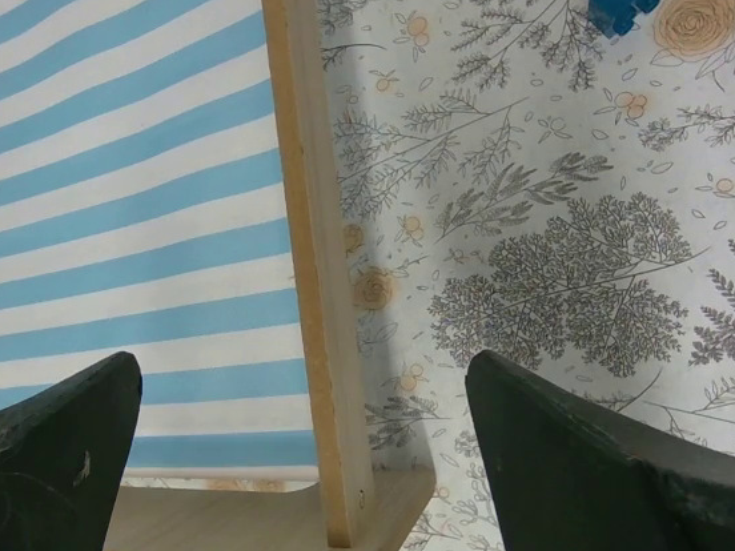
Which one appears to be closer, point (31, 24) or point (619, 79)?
point (619, 79)

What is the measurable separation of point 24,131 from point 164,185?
14.0 cm

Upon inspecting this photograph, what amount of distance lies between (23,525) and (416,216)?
0.329 m

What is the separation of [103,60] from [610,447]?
389 millimetres

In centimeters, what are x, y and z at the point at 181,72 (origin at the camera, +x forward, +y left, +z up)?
(34.3, 11.4, 12.4)

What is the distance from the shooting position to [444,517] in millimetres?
386

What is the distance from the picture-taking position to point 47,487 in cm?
9.0

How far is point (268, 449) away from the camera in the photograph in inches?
12.38

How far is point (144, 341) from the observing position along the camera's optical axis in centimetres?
35.3

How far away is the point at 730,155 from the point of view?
335 millimetres

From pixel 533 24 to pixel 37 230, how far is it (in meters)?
0.360

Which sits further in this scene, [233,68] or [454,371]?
[454,371]

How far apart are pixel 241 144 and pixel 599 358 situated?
9.67 inches

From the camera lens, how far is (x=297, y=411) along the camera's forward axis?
310mm

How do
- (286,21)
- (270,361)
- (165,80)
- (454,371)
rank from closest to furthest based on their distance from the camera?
(286,21), (270,361), (165,80), (454,371)

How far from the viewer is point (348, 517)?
0.277 m

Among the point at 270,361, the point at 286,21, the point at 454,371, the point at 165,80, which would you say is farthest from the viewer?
the point at 454,371

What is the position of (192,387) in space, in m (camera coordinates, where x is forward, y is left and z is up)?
(0.337, 0.106, -0.068)

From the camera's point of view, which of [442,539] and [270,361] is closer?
[270,361]

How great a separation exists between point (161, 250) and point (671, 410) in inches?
12.44

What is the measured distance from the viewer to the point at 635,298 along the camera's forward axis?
1.148ft

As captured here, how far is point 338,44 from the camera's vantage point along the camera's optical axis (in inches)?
16.04

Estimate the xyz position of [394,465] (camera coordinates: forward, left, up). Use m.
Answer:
(0.397, -0.018, -0.131)
